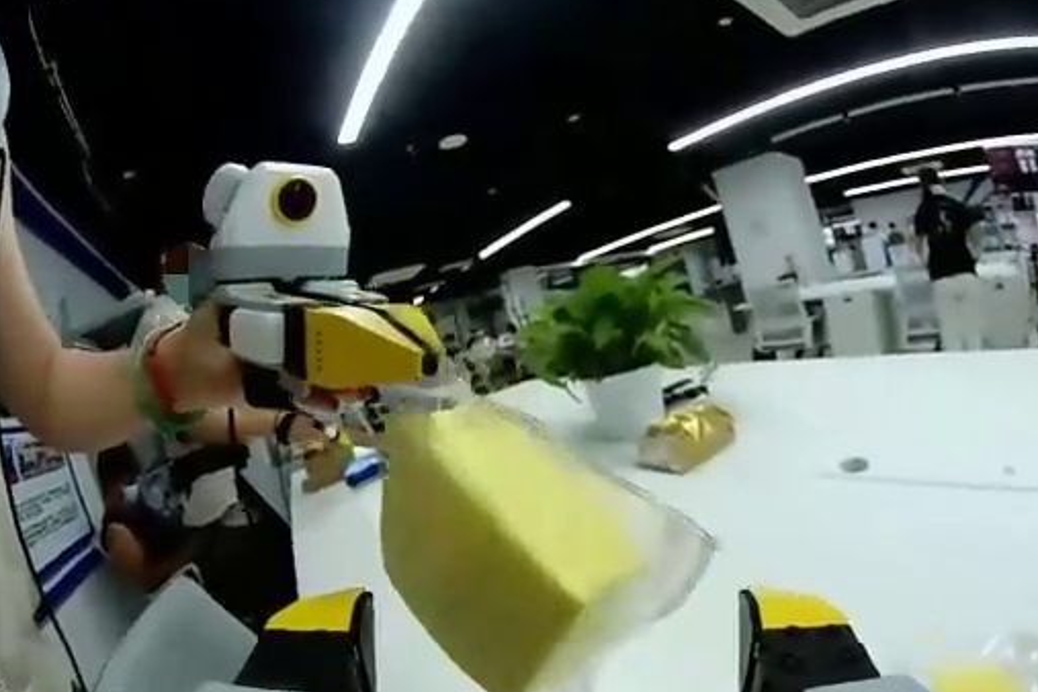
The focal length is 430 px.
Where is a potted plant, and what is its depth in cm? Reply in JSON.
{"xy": [609, 336], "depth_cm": 72.5}
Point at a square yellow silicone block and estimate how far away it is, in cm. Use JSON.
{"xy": [508, 547], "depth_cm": 9.8}
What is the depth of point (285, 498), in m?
1.070
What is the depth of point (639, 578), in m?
0.097
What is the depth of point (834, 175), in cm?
420.1
